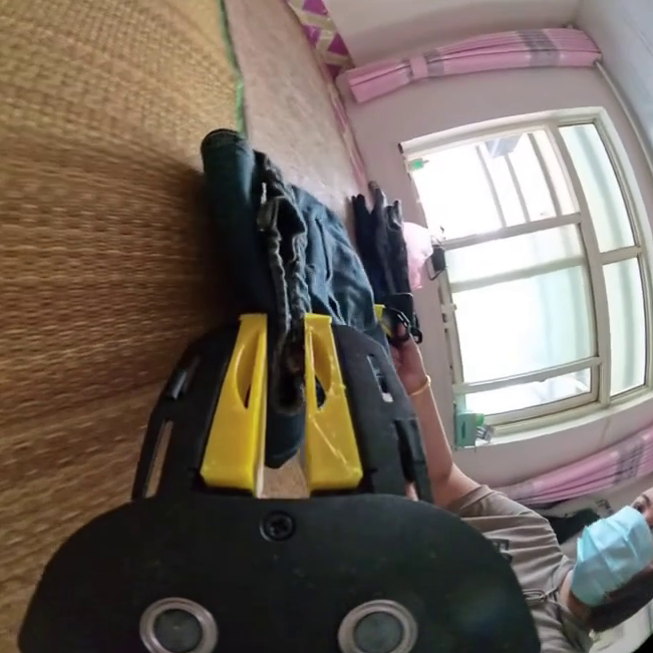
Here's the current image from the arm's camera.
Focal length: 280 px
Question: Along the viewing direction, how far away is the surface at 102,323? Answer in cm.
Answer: 14.0 cm.

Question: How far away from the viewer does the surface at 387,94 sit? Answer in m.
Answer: 1.773 m.

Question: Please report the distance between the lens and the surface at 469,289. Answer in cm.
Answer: 202.4 cm.

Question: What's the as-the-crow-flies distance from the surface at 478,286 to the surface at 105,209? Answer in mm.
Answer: 2285 mm.

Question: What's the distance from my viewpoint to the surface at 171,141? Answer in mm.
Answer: 201 mm.

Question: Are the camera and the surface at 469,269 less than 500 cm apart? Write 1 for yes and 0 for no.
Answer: 1

